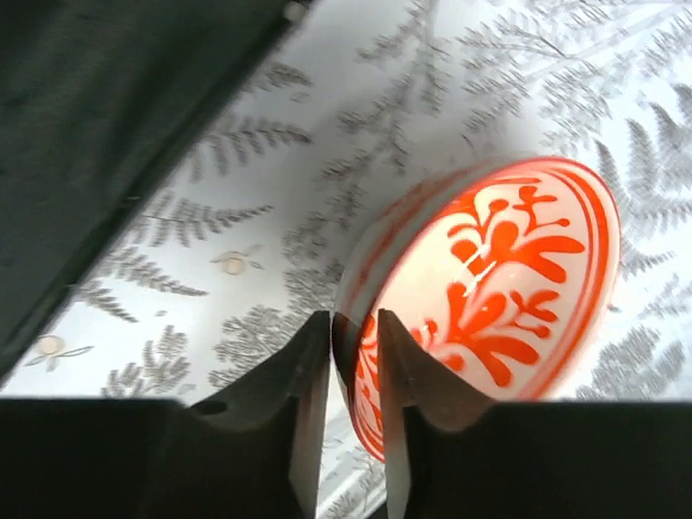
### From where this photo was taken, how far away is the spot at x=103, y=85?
0.143 m

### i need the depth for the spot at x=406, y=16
0.159 m

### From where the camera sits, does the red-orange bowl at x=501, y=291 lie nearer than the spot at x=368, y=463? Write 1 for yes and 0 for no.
1

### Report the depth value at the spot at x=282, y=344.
0.205 m

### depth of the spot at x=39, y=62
0.136 m

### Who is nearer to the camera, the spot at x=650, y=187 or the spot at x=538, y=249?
The spot at x=538, y=249

